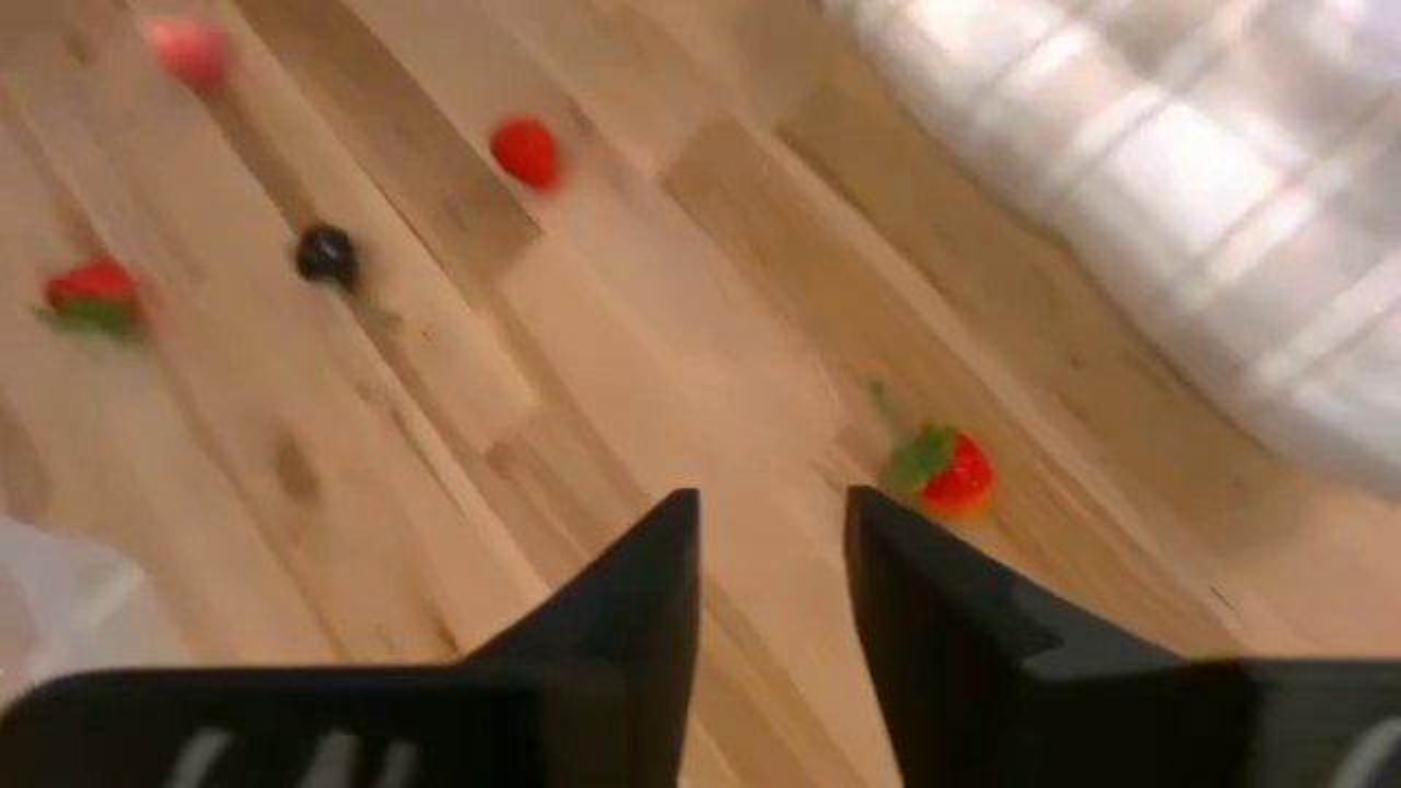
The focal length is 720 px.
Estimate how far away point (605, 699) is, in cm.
4.9
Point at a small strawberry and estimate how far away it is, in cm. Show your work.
Location: (935, 467)
Endpoints: (904, 490), (940, 427)
Size in pixels = √((940 - 904)² + (490 - 427)²) = 73 px
True size ≈ 2.4 cm
Depth = focal length · true size / size in pixels = 720 · 2.4 / 73 = 23.7 cm
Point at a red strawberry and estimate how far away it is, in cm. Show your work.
Location: (522, 141)
Endpoints: (493, 154), (557, 154)
Size in pixels = 557 - 493 = 64 px
True size ≈ 2.4 cm
Depth = focal length · true size / size in pixels = 720 · 2.4 / 64 = 27.0 cm
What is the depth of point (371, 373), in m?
0.302
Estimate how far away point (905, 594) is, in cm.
8.1
